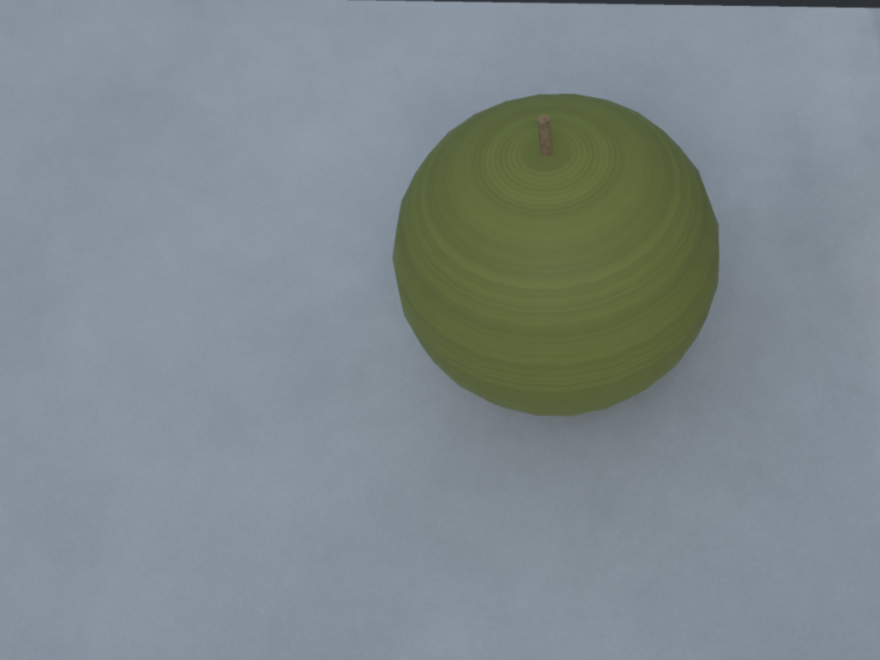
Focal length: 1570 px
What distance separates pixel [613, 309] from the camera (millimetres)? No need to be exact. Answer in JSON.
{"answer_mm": 320}

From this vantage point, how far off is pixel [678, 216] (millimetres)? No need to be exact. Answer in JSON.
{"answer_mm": 326}

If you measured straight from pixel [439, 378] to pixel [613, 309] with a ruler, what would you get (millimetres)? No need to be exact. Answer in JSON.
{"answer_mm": 69}

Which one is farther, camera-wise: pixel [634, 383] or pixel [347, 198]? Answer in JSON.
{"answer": "pixel [347, 198]"}

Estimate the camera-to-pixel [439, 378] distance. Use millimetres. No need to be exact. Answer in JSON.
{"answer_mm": 377}

